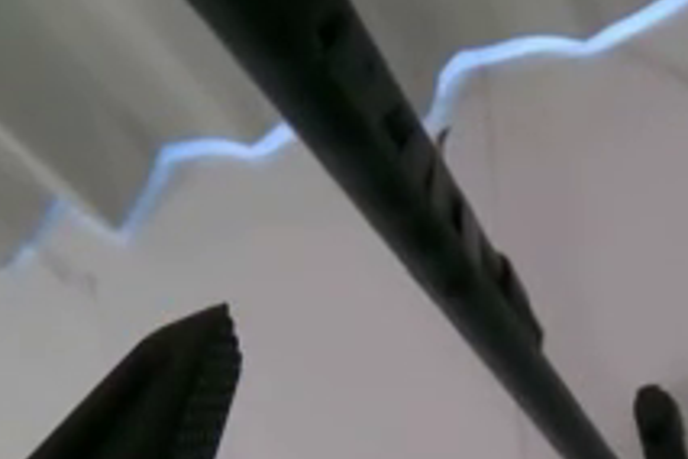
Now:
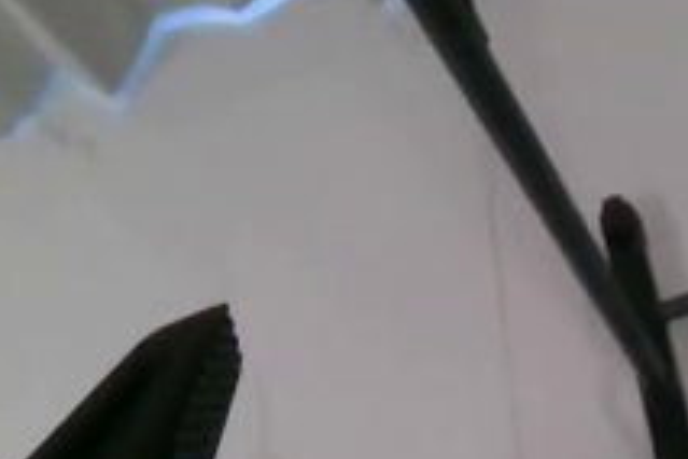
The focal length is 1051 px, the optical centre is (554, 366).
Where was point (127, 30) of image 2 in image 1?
[133, 161]
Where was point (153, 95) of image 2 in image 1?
[159, 230]
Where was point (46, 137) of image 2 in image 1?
[46, 270]
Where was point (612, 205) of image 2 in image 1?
[648, 394]
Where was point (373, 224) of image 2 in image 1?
[390, 392]
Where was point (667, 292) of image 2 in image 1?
out of view
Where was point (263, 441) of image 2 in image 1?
out of view
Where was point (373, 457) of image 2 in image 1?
out of view
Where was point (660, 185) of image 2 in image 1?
out of view
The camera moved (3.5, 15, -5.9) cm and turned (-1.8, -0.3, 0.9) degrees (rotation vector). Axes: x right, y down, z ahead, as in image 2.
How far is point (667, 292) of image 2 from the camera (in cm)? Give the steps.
In image 1: out of view, so can't triangulate
Depth by eye ≈ 98.1 cm
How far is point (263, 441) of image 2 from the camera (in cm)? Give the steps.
In image 1: out of view, so can't triangulate
Depth by eye ≈ 105.4 cm
